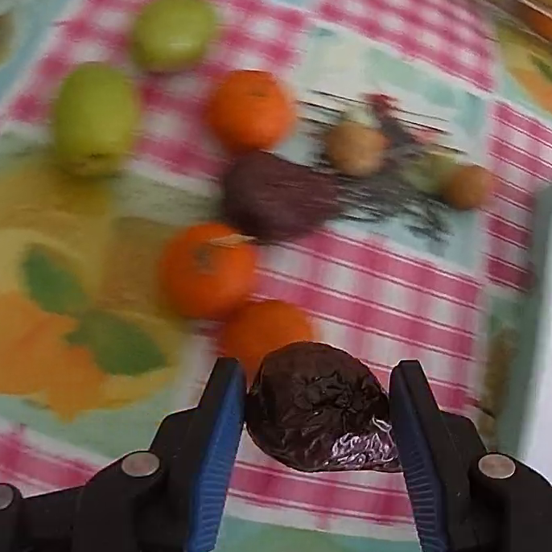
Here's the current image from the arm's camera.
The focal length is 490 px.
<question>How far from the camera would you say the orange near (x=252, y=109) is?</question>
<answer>~196 mm</answer>
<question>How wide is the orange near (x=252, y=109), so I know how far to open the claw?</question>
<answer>~35 mm</answer>
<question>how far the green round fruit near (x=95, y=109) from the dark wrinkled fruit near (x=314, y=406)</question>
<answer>~134 mm</answer>
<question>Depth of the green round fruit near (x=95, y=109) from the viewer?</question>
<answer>~169 mm</answer>
